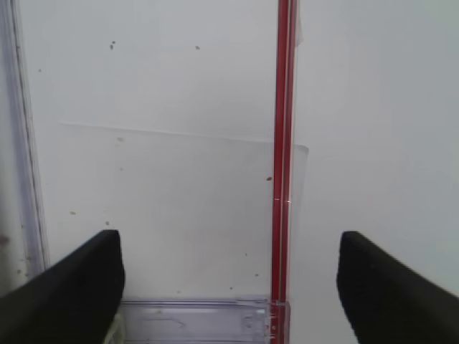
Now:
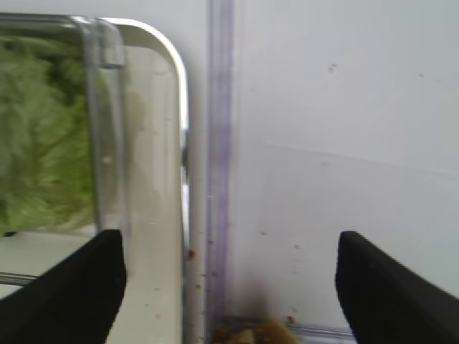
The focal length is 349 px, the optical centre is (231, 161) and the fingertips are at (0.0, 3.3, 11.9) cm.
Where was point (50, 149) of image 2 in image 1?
out of view
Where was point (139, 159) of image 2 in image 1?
out of view
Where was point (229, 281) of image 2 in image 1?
[46, 262]
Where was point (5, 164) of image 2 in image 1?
out of view
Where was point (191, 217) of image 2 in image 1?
out of view
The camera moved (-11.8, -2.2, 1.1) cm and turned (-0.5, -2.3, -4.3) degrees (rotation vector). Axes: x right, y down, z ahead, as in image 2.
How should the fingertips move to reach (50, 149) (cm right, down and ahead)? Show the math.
In image 1: out of view, so can't triangulate
Depth ≈ 18.8 cm
Right of the camera ≈ -9.6 cm
Down from the camera ≈ -0.6 cm
From the fingertips = (right, down, depth) - fingertips = (-9.6, -0.6, 18.8) - (0.0, 3.3, 11.9) = (-9.6, -3.9, 6.9) cm
Is that point where the fingertips would close? no
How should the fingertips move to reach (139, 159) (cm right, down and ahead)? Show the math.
In image 1: out of view, so can't triangulate
Depth ≈ 21.9 cm
Right of the camera = (x - centre x) * depth / focal length = (139 - 231) * 21.9 / 349 = -5.8 cm
Down from the camera = (y - centre y) * depth / focal length = (159 - 161) * 21.9 / 349 = -0.1 cm
From the fingertips = (right, down, depth) - fingertips = (-5.8, -0.1, 21.9) - (0.0, 3.3, 11.9) = (-5.8, -3.4, 10.0) cm
Is that point where the fingertips would close? no
